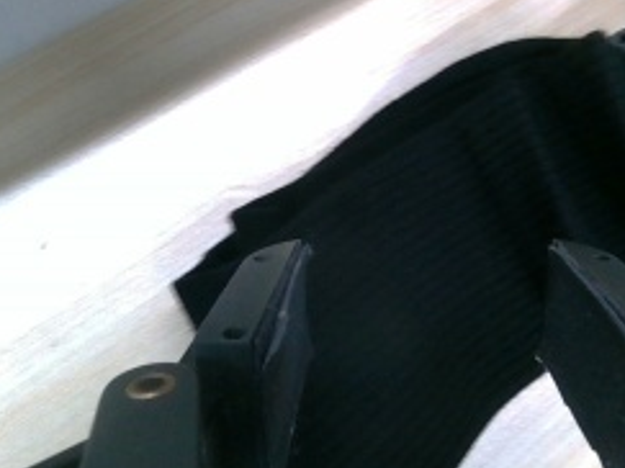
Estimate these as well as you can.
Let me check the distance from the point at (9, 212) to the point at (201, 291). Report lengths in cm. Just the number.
5.0

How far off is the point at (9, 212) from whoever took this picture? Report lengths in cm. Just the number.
14.2

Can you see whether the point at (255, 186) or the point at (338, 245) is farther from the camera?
point at (255, 186)

